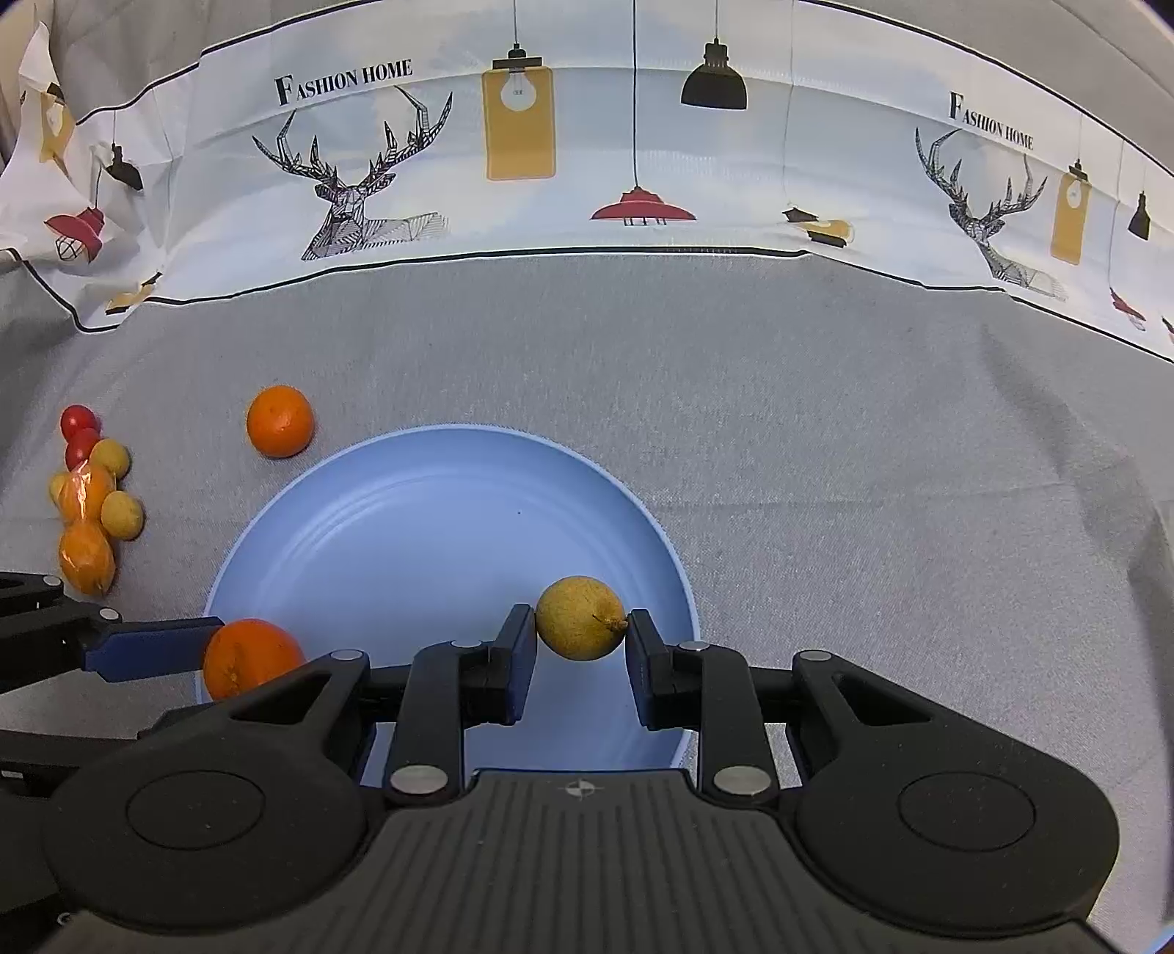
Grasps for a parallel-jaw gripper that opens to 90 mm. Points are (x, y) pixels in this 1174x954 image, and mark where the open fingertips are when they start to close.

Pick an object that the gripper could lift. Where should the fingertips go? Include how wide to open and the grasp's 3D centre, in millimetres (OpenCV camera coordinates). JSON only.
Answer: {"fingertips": [[261, 490], [302, 380]], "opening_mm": 78, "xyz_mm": [-168, -34, 274]}

